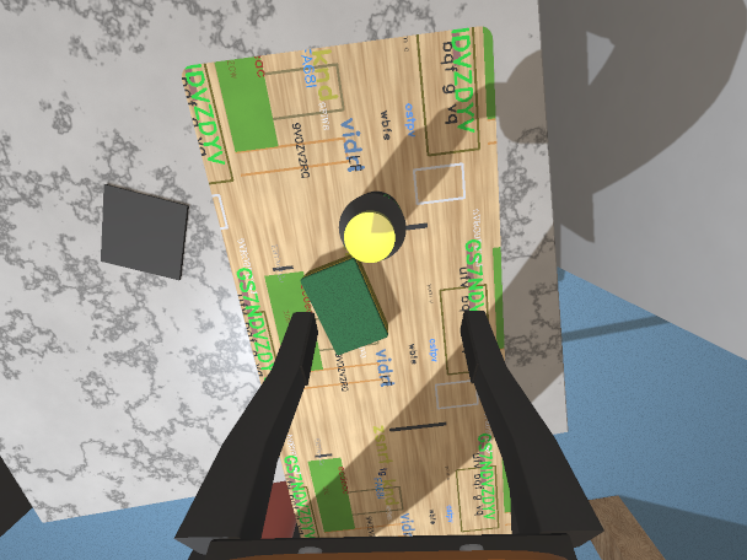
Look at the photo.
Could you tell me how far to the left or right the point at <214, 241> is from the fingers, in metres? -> 0.173m left.
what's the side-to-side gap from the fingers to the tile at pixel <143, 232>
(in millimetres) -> 238mm left.
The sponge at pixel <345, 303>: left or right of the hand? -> Left.
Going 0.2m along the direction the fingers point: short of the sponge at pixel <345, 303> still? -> No.
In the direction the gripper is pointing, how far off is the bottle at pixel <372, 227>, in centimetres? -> 7.0cm.
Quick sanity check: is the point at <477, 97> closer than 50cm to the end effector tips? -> Yes.
